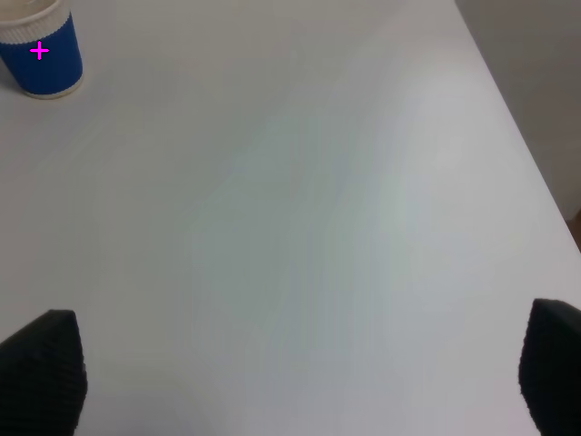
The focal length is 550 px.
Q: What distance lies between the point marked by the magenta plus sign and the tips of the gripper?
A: About 439 millimetres
